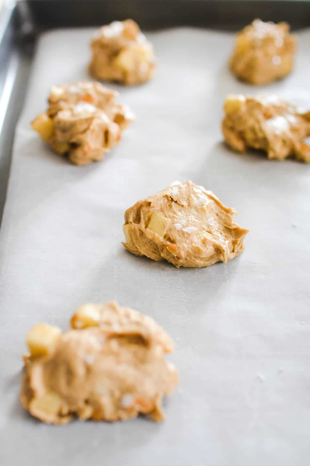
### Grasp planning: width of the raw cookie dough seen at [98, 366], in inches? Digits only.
2.0

